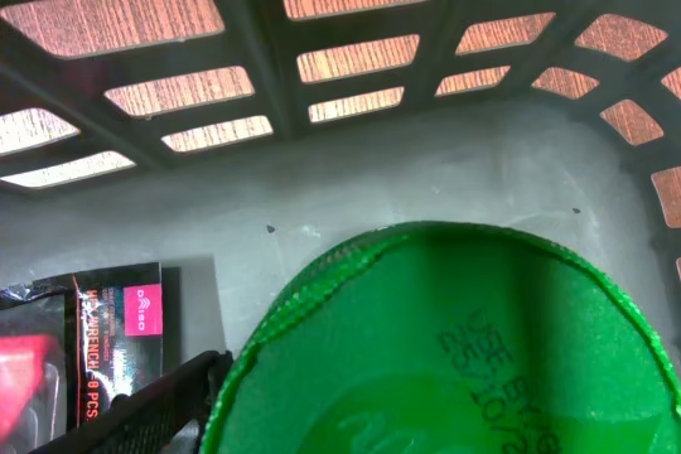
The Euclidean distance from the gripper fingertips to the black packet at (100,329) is 0.087 m.
